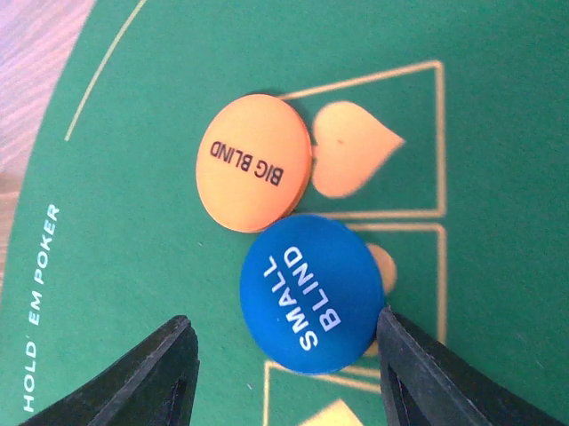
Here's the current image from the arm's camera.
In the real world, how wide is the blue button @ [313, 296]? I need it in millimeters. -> It's about 43 millimeters across.
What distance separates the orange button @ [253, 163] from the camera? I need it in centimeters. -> The depth is 12.2 centimeters.
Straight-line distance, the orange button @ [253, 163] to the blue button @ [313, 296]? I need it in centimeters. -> Estimated: 5.2 centimeters.
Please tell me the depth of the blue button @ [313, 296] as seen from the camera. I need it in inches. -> That's 3.8 inches.
